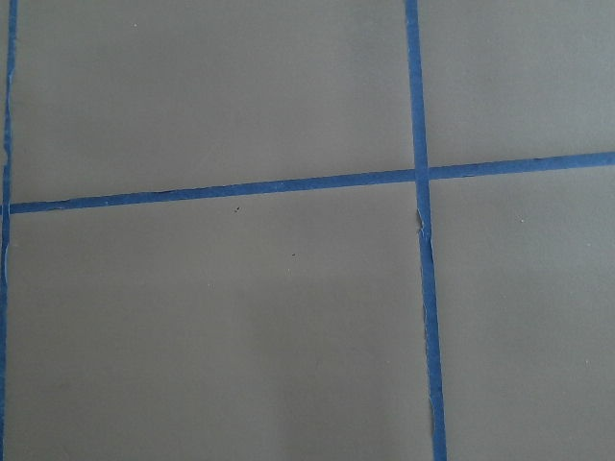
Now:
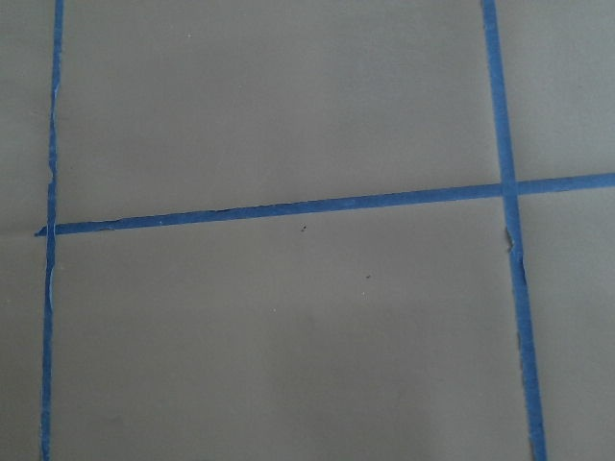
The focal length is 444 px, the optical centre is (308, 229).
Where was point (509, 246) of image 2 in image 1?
[419, 227]
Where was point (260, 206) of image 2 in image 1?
[198, 188]
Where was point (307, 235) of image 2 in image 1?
[239, 216]
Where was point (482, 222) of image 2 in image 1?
[397, 205]
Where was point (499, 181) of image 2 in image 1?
[413, 166]
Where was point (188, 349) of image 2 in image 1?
[131, 320]
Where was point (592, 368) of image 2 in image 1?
[488, 338]
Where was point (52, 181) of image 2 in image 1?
[7, 163]
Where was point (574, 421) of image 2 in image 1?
[471, 385]
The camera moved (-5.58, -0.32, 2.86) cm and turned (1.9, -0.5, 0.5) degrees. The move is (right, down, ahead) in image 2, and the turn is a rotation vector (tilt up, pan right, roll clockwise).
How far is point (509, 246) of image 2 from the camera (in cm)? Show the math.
Same point in image 1: (419, 227)
Lens distortion: small
Corrected for the turn = (419, 227) rotated by (-1.9, 0.5, -0.5) degrees = (423, 241)
Shift in x = 423 - 509 = -86 px
Pixels from centre = 423 - 308 = 115 px
Depth = (focal length * move right - pixels from centre * move ahead) / shift = (444 * (-5.58) - 115 * 2.86) / (-86) = (-2477.52 - 328.9) / (-86) = -2806.42 / (-86) = 32.6 cm
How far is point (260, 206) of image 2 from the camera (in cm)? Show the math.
Same point in image 1: (198, 188)
Lens distortion: small
Corrected for the turn = (198, 188) rotated by (-1.9, 0.5, -0.5) degrees = (202, 204)
Shift in x = 202 - 260 = -58 px
Pixels from centre = 202 - 308 = -106 px
Depth = (focal length * move right - pixels from centre * move ahead) / shift = (444 * (-5.58) - (-106) * 2.86) / (-58) = (-2477.52 - (-303.16)) / (-58) = -2174.36 / (-58) = 37.5 cm
